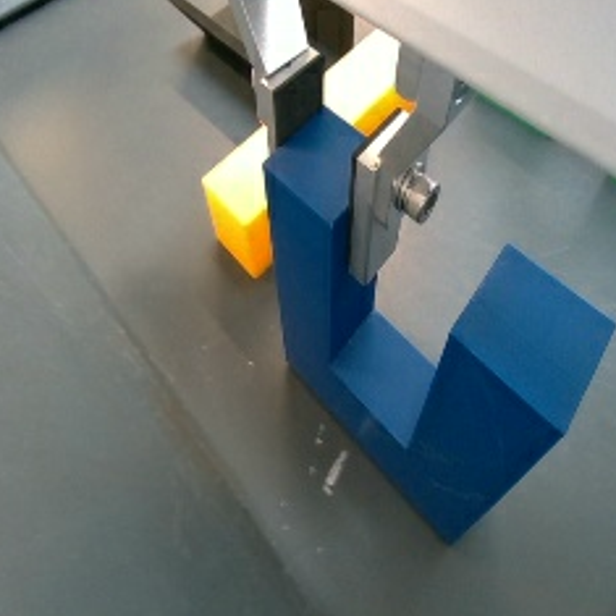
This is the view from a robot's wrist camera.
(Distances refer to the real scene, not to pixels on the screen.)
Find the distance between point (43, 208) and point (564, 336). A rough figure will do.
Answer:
30 cm
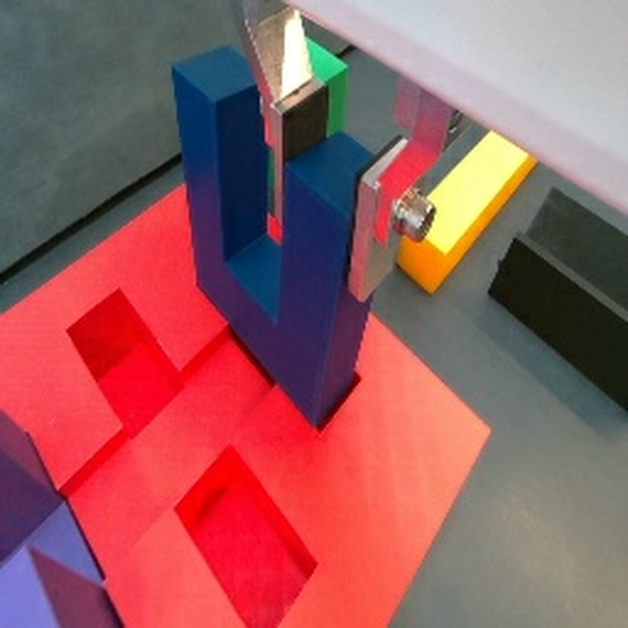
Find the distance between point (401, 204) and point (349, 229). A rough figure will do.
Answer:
2 cm
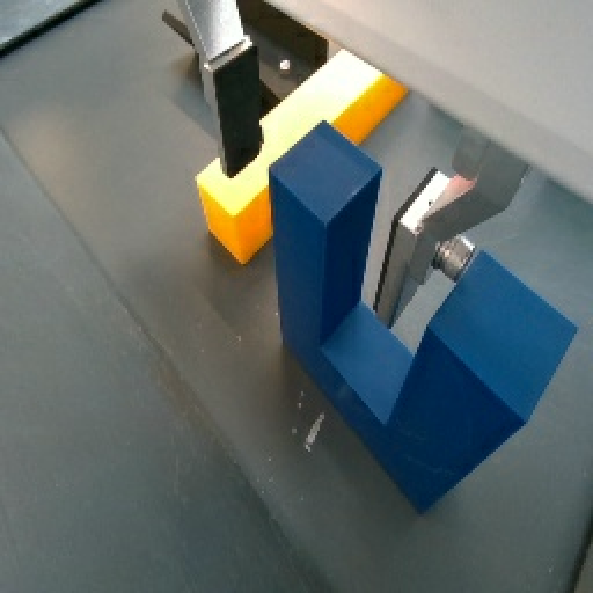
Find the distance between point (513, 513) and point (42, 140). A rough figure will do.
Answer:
39 cm
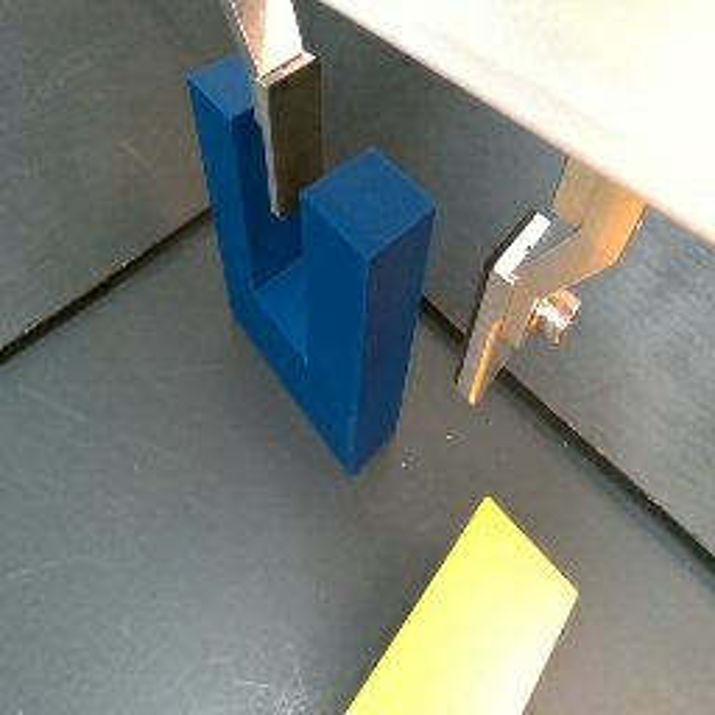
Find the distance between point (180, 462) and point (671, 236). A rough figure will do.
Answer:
23 cm
